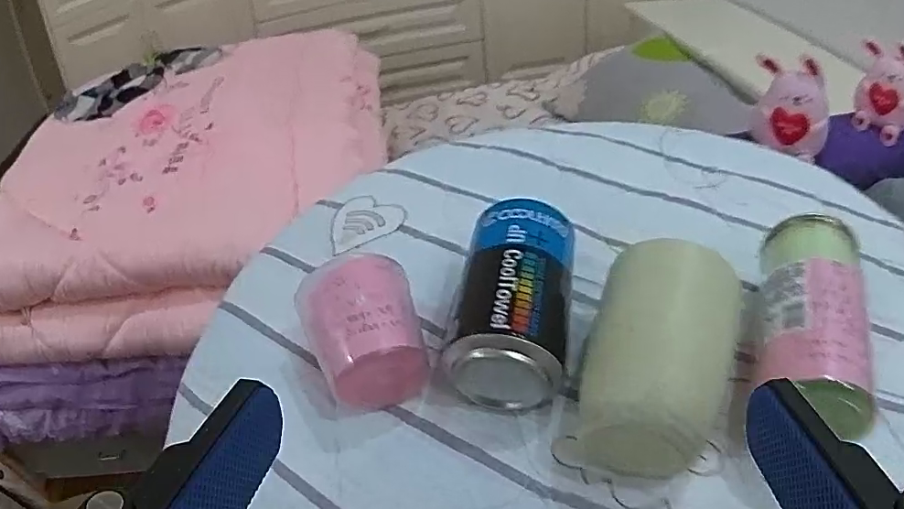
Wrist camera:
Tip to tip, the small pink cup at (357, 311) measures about 3.3 inches.
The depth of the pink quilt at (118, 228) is 28.0 inches.
